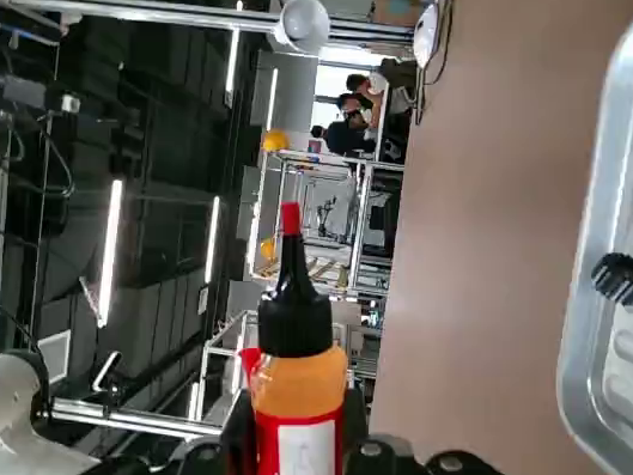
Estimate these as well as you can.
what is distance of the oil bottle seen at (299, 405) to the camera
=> 11.9 cm
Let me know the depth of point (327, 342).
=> 12.6 cm
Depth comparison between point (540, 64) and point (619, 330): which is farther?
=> point (540, 64)
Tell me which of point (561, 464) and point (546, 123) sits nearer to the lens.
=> point (561, 464)
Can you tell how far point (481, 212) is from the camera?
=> 46.5 cm
